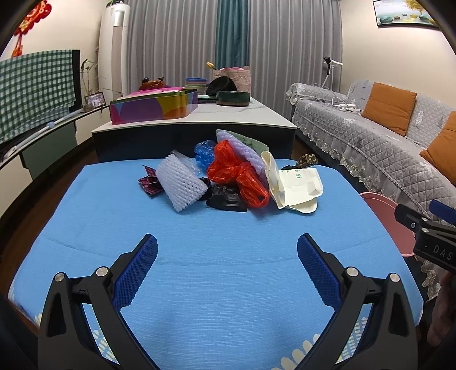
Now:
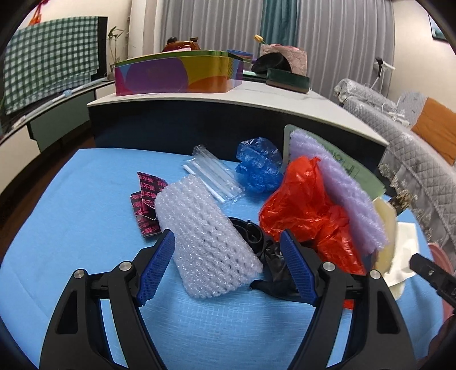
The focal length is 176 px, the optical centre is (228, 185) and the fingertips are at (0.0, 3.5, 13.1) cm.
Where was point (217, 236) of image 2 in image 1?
[186, 177]
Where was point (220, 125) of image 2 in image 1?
[184, 136]
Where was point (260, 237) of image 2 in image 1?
[208, 181]
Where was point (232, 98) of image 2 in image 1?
[190, 120]
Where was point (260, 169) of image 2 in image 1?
[207, 155]
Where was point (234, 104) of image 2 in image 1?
[191, 123]
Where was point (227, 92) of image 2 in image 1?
[186, 116]
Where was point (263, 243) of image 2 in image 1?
[210, 184]
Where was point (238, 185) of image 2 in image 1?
[198, 168]
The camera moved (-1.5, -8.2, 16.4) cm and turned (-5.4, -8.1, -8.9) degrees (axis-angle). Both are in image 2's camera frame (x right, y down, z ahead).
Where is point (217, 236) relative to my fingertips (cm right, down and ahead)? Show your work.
In image 1: (186, 177)
Lens distortion: small
Without the rotation = (186, 177) rotated by (5.4, 8.1, 8.9) degrees = (214, 156)
Parallax in y = 156 - 236 = -80 px
Pixels from centre = 156 - 185 = -29 px
Depth = (focal length · move down - pixels from centre · move ahead) / parallax = (176 · (-8.2) - (-29) · 16.4) / (-80) = (-1443.2 - (-475.6)) / (-80) = -967.6 / (-80) = 12.1 cm
Right of the camera = (x - centre x) · depth / focal length = (217 - 228) · 12.1 / 176 = -0.8 cm
Down from the camera = (y - centre y) · depth / focal length = (236 - 185) · 12.1 / 176 = 3.5 cm
Offset = (right, down, depth) - fingertips = (-0.8, 3.5, 12.1) - (0.0, 3.5, 13.1) = (-0.8, 0.0, -1.0) cm
Would the fingertips close on that exact spot? yes
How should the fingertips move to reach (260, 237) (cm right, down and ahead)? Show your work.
In image 1: (208, 181)
Lens distortion: small
Without the rotation = (208, 181) rotated by (5.4, 8.1, 8.9) degrees = (235, 163)
Parallax in y = 163 - 237 = -74 px
Pixels from centre = 163 - 185 = -22 px
Depth = (focal length · move down - pixels from centre · move ahead) / parallax = (176 · (-8.2) - (-22) · 16.4) / (-74) = (-1443.2 - (-360.8)) / (-74) = -1082.4 / (-74) = 14.6 cm
Right of the camera ≈ 2.8 cm
Down from the camera ≈ 4.5 cm
Offset = (right, down, depth) - fingertips = (2.8, 4.5, 14.6) - (0.0, 3.5, 13.1) = (2.8, 1.0, 1.5) cm
Would the fingertips close on that exact spot? maybe
